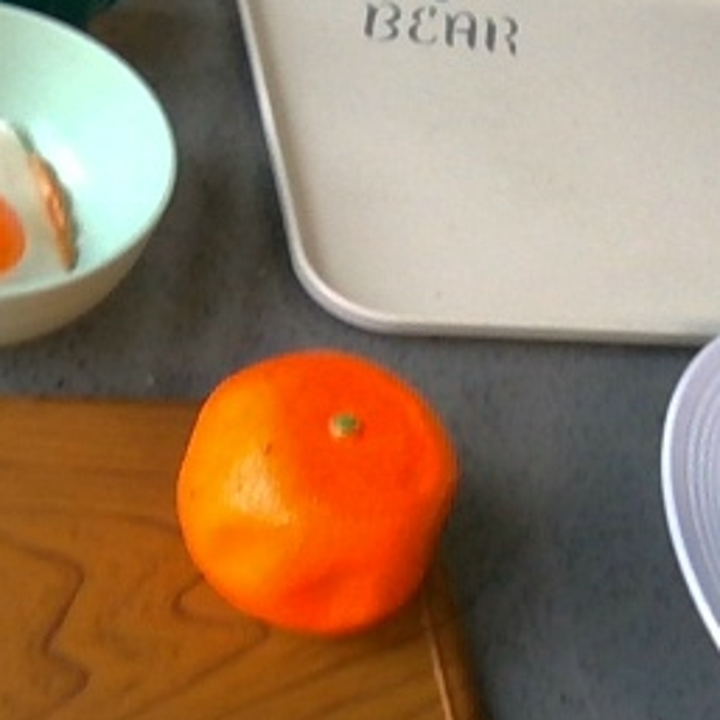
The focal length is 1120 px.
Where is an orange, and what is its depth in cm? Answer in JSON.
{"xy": [315, 483], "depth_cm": 26.7}
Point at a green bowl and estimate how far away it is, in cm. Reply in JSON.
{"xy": [35, 74], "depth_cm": 37.4}
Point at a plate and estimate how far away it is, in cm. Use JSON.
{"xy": [533, 138], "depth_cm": 47.9}
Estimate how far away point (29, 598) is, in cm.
29.4
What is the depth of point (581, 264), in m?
0.44
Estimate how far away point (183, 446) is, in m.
0.33
